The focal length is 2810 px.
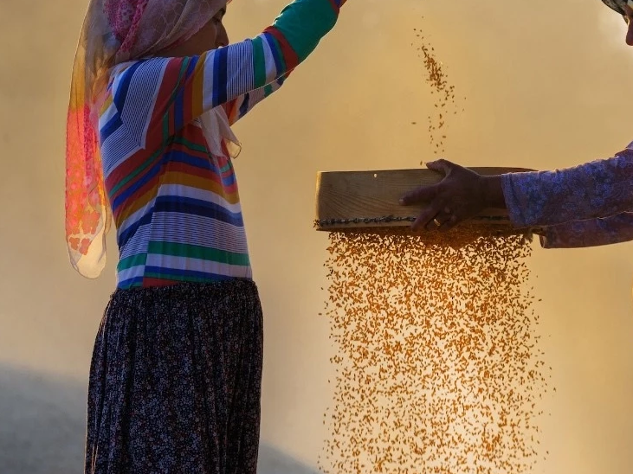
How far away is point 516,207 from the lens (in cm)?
605

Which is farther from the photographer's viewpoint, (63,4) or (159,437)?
(63,4)

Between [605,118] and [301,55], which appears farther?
[605,118]

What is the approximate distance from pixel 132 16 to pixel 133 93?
25 cm

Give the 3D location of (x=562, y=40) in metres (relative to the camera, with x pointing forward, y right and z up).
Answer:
(27.06, 2.37, 1.90)

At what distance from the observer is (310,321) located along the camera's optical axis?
1253 inches

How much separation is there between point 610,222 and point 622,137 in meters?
19.1

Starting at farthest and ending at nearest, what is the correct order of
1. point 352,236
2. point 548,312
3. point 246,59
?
point 548,312, point 352,236, point 246,59

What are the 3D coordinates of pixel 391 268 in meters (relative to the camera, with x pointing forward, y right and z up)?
(7.31, 0.20, -0.08)

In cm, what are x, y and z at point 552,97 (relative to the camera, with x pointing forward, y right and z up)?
(2674, 225, 133)

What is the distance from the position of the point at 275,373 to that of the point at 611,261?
6.41 metres

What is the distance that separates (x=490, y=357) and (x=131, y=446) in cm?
194

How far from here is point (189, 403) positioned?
19.5 ft

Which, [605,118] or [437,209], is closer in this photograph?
[437,209]

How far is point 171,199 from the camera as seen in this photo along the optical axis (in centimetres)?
596

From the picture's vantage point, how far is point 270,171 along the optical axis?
29.0 meters

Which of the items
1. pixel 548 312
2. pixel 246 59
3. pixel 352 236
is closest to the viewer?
pixel 246 59

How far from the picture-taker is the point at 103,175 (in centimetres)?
615

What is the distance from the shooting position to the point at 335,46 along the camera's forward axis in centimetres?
2700

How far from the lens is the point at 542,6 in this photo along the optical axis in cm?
2716

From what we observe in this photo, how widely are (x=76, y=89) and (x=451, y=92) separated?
5.00 feet

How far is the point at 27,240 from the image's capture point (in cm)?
3422

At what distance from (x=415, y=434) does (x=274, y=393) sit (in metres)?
23.2
